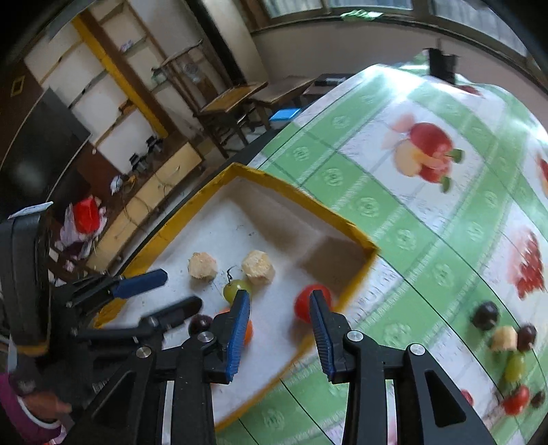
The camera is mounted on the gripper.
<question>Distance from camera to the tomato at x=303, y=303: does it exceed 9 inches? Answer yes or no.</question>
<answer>no</answer>
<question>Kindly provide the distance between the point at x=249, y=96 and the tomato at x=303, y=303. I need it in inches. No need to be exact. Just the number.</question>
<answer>54</answer>
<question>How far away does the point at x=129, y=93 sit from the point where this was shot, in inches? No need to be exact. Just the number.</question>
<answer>41</answer>
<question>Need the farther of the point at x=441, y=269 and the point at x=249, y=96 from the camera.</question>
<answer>point at x=249, y=96</answer>
